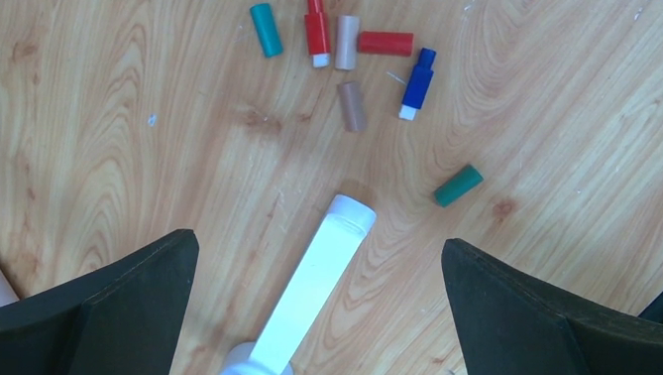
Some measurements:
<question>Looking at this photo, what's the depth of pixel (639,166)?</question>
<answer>The camera is separated from pixel (639,166) by 256 mm.</answer>
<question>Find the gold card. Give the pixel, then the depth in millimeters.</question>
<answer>This photo doesn't show any gold card.</answer>
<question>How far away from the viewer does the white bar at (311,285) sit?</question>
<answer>The white bar at (311,285) has a depth from the camera of 300 mm.</answer>
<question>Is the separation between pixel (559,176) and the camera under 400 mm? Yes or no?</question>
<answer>yes</answer>
